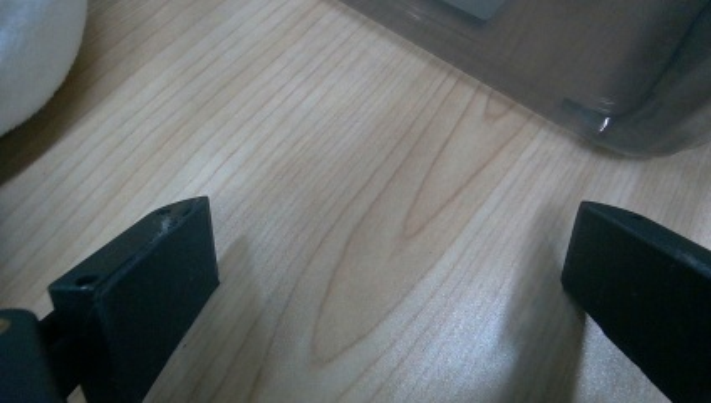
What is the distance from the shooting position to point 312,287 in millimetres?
94

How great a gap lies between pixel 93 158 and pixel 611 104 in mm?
166

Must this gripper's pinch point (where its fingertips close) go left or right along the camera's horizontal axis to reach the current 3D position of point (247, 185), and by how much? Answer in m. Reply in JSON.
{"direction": "left", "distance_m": 0.041}

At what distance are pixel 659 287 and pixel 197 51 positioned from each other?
146 millimetres

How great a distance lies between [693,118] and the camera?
96 millimetres

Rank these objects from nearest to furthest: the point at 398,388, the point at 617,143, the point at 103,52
1. the point at 398,388
2. the point at 617,143
3. the point at 103,52

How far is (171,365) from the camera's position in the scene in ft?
0.284

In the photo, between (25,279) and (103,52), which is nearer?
(25,279)

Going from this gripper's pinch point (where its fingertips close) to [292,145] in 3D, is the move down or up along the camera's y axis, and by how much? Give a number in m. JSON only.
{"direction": "up", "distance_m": 0.025}

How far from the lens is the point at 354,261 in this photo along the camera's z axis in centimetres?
9.8

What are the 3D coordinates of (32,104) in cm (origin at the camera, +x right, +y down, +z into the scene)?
(-8.9, -2.7, 10.0)

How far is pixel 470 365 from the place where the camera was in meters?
0.087

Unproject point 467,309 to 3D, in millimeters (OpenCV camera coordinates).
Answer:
(28, 27, 92)

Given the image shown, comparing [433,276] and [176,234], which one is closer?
[176,234]

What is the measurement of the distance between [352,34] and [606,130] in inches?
3.56

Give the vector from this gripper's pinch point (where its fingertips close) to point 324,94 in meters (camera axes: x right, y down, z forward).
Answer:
(-0.020, -0.043, 0.008)

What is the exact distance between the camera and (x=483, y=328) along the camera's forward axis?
9.0 centimetres

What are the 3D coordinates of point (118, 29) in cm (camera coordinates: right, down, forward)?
(-8.9, -6.4, 13.5)

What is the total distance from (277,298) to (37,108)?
0.289ft

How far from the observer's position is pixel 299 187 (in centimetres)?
10.7

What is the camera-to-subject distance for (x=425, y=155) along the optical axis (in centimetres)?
11.2

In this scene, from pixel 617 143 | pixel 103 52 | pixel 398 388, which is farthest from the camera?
pixel 103 52

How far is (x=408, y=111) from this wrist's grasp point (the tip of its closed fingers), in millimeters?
38

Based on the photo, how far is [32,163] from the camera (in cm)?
11.0

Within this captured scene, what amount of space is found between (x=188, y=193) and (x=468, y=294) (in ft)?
0.273

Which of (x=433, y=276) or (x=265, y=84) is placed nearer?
(x=433, y=276)

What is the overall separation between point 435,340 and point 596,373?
3.9cm
